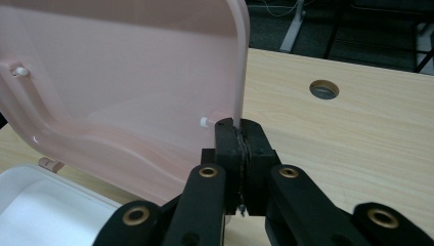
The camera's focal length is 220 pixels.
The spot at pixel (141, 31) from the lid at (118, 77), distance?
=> approximately 2 inches
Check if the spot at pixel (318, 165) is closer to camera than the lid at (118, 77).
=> no
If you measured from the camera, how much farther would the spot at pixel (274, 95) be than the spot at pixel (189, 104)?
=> approximately 10 inches
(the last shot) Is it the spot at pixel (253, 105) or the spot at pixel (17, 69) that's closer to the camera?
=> the spot at pixel (17, 69)
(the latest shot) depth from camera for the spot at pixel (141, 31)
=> approximately 6 inches
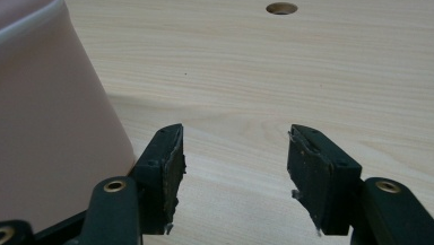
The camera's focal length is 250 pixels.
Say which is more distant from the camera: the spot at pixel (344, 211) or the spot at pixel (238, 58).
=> the spot at pixel (238, 58)
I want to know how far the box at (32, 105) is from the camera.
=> approximately 4 inches
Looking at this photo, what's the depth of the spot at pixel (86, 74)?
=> approximately 5 inches
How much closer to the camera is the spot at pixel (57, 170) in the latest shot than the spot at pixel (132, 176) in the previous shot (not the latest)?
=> 2 inches
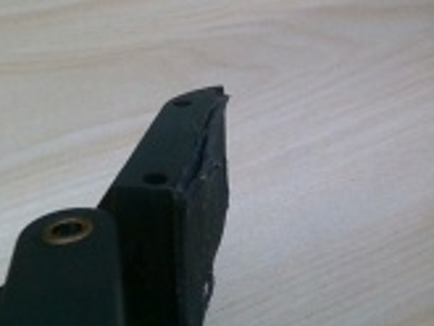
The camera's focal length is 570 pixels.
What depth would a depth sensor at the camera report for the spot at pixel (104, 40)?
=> approximately 8 inches
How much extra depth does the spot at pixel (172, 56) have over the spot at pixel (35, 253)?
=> approximately 6 inches
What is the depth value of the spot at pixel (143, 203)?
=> approximately 3 inches
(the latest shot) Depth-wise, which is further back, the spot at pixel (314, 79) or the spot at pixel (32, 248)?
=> the spot at pixel (314, 79)
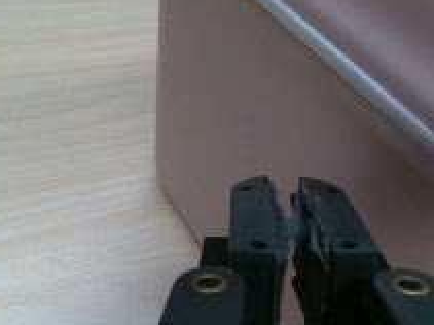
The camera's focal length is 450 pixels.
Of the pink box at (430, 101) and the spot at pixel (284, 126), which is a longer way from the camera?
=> the spot at pixel (284, 126)
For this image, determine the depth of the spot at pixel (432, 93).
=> approximately 3 inches
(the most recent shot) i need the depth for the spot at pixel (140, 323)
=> approximately 7 inches
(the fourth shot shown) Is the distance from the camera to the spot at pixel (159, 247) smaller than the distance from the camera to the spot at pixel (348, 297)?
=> no
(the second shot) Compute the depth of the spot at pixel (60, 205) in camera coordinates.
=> approximately 5 inches
